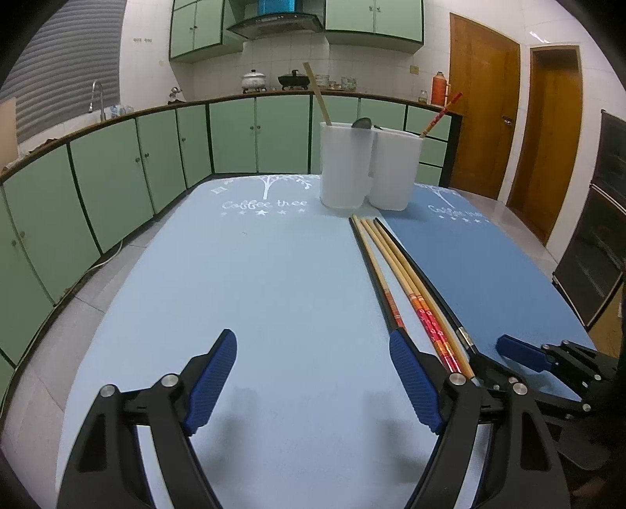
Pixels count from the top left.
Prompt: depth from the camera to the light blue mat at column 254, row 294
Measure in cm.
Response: 20.7 cm

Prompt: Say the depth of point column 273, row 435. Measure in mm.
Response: 114 mm

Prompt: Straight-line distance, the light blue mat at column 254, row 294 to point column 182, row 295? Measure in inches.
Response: 2.8 in

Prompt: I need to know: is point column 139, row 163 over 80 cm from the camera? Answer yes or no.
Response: yes

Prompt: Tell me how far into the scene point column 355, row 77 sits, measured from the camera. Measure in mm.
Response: 1731 mm

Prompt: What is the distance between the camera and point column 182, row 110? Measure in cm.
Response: 135.4 cm

